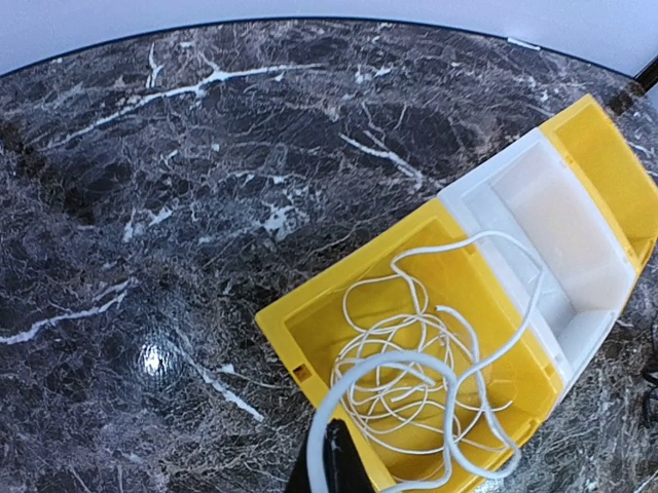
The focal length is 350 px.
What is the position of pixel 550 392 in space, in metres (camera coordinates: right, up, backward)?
(0.136, -0.086, -0.166)

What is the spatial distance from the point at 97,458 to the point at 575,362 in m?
0.357

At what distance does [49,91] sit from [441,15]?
483 millimetres

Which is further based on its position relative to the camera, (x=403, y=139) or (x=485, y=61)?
(x=485, y=61)

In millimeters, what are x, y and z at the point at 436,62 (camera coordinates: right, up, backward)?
(128, 205, -339)

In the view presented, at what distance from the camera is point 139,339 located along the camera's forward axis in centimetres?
22.1

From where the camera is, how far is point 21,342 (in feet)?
0.671

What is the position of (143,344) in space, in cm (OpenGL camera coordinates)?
(-12.4, -6.8, -22.0)

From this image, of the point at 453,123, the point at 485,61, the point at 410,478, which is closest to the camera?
the point at 410,478

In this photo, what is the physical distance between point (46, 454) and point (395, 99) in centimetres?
43.2

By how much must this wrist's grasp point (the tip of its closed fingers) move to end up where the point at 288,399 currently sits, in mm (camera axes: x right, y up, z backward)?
(-24, -47, -129)

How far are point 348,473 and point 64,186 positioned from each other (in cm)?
31.0

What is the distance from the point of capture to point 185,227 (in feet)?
0.821

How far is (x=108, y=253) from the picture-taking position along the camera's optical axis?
0.777 feet

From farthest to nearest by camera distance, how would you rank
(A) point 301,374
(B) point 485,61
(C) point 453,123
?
1. (B) point 485,61
2. (C) point 453,123
3. (A) point 301,374

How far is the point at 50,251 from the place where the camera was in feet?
0.757

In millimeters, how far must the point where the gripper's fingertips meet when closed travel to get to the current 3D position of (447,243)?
131

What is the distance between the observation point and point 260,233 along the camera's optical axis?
25.5 cm

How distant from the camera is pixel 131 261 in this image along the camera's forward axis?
0.779 feet

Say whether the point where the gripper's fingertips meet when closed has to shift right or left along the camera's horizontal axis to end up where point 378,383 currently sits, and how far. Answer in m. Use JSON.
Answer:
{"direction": "right", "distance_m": 0.037}

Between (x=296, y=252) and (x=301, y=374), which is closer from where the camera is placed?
(x=301, y=374)

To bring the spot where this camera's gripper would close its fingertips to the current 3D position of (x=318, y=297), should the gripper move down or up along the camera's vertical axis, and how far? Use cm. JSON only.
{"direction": "up", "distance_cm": 3.1}

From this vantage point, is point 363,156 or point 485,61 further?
point 485,61

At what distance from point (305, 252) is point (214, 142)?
0.397 feet

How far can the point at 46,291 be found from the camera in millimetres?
221

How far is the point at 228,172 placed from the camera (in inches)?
10.55

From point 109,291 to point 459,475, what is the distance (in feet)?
0.900
